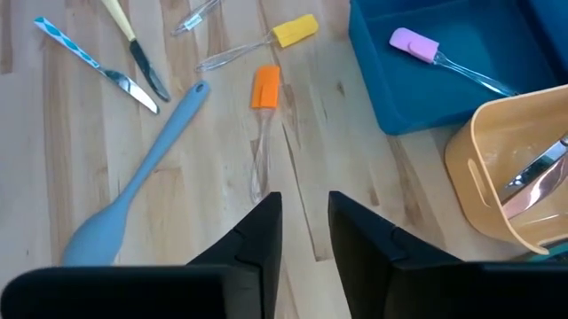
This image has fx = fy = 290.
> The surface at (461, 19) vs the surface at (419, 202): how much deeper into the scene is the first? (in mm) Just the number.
58
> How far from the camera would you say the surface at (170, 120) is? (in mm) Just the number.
355
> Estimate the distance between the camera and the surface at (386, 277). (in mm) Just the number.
63
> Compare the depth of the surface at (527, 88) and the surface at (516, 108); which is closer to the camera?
surface at (516, 108)
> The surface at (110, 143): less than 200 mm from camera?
No.
